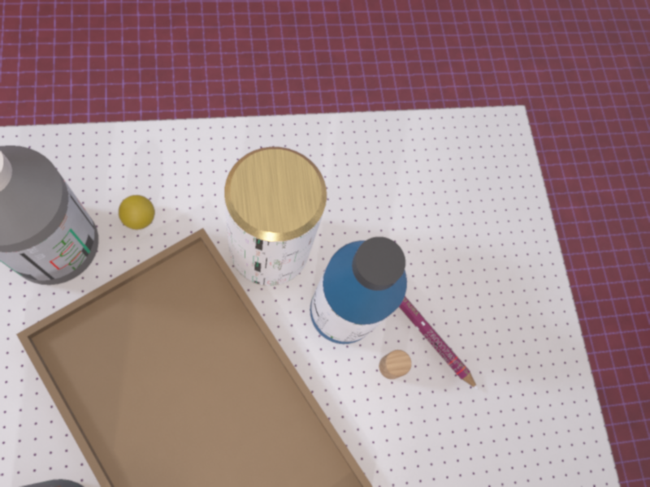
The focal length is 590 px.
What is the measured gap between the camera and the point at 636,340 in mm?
1366

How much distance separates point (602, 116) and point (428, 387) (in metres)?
1.34

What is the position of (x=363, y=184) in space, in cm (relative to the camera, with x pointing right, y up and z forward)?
(3.4, 5.2, 51.8)

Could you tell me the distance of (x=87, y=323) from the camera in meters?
0.45

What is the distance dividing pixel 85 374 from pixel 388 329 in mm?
235

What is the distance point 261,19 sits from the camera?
151.3cm

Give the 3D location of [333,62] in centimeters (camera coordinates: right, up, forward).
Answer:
(2.2, 46.1, 150.0)

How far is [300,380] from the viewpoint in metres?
0.45

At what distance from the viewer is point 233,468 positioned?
430 millimetres

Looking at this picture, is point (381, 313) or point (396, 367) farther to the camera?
point (396, 367)

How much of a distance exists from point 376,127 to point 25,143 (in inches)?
11.87

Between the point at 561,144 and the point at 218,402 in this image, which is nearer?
the point at 218,402

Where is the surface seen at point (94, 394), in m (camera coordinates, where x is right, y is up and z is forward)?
(-0.170, -0.111, 0.434)

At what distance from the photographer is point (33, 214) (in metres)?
0.36

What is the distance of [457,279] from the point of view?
50.1cm

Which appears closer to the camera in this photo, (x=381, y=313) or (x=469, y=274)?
(x=381, y=313)

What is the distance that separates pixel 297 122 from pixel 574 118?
1237 mm

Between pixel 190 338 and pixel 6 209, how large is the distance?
164 mm

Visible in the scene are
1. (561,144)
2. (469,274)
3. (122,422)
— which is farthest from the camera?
(561,144)

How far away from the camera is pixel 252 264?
42.6cm

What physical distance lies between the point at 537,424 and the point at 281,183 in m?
0.29

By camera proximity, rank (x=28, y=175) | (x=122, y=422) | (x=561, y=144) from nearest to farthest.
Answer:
(x=28, y=175)
(x=122, y=422)
(x=561, y=144)

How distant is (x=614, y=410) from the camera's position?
1.31m
